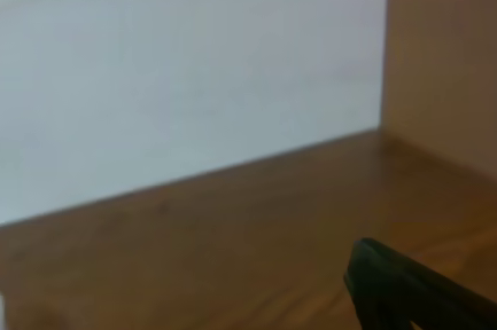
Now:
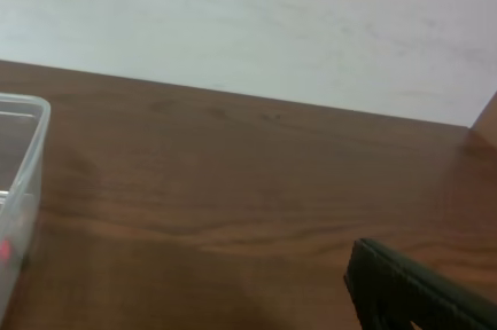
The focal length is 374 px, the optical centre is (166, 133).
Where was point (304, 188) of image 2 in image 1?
[253, 254]
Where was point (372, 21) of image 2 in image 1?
[257, 79]
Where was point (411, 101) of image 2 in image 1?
[321, 126]
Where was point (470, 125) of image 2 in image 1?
[377, 125]
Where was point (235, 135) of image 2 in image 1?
[183, 224]
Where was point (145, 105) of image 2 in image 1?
[96, 228]
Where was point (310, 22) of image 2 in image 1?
[208, 99]
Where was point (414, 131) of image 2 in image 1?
[334, 151]
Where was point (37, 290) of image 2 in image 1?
out of view
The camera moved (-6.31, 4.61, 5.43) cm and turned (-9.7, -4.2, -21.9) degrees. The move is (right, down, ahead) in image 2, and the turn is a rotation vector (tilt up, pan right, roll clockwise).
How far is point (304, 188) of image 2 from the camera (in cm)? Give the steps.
In image 1: (253, 254)
Lens distortion: small
Corrected for the turn = (253, 254) rotated by (9.7, 4.2, 21.9) degrees = (239, 217)
Disparity in x = 239 - 304 = -65 px
Pixels from centre = 239 - 166 = 73 px
Depth = (focal length * move right - pixels from centre * move ahead) / disparity = (374 * (-6.31) - 73 * 5.43) / (-65) = (-2359.94 - 396.39) / (-65) = -2756.33 / (-65) = 42.4 cm
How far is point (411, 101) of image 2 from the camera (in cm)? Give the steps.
In image 1: (321, 126)
Lens distortion: small
Corrected for the turn = (321, 126) rotated by (9.7, 4.2, 21.9) degrees = (357, 129)
Disparity in x = 357 - 411 = -54 px
Pixels from centre = 357 - 166 = 191 px
Depth = (focal length * move right - pixels from centre * move ahead) / disparity = (374 * (-6.31) - 191 * 5.43) / (-54) = (-2359.94 - 1037.13) / (-54) = -3397.07 / (-54) = 62.9 cm
